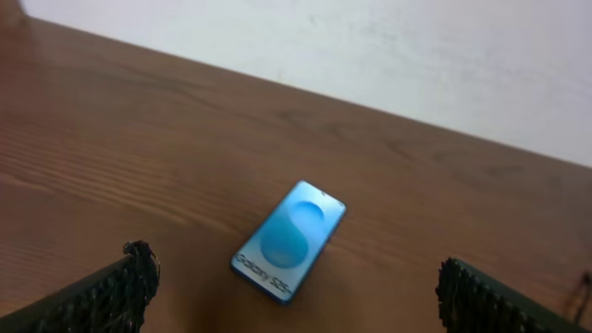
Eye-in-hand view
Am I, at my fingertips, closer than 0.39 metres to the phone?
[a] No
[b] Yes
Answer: b
